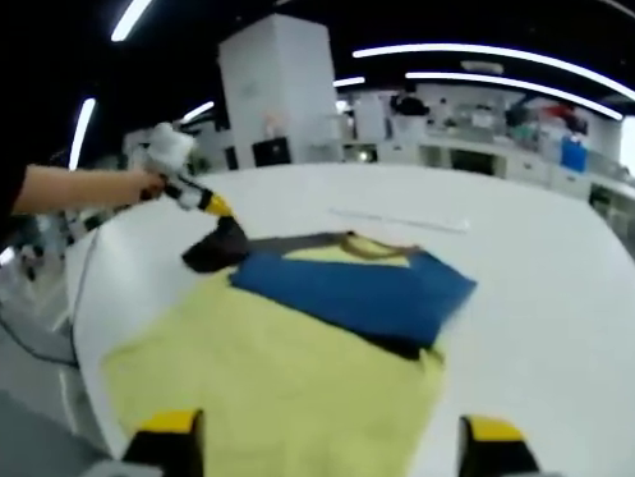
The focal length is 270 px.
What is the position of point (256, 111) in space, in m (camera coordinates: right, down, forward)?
(-0.701, -1.493, 2.816)

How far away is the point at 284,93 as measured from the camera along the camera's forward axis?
2581 millimetres

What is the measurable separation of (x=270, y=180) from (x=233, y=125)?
244.2 centimetres

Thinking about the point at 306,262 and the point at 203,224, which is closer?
the point at 306,262

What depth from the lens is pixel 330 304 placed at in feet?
0.983

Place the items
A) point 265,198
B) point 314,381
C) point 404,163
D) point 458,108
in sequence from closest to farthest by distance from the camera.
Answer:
1. point 314,381
2. point 265,198
3. point 404,163
4. point 458,108

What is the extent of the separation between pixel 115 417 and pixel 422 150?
2.610 metres

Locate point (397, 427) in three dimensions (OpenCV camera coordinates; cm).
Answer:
(6.0, 13.7, 15.5)

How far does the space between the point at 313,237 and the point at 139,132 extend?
5.892 meters

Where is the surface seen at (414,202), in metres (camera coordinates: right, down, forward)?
(0.231, -0.093, 0.616)

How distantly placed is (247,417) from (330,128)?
2.776m

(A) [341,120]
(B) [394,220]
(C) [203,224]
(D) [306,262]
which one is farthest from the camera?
(A) [341,120]

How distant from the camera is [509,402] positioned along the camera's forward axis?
0.489ft

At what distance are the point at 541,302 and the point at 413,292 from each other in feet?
0.585

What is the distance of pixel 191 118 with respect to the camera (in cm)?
496.3

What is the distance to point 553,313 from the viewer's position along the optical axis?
0.733 feet

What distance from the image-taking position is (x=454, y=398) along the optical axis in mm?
168

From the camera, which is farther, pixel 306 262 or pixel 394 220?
pixel 394 220

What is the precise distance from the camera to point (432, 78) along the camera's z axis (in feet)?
16.311

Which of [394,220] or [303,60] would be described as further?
[303,60]

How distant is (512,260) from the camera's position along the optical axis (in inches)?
13.42

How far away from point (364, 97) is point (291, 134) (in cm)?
87.7

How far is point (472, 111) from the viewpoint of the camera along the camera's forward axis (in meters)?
4.764
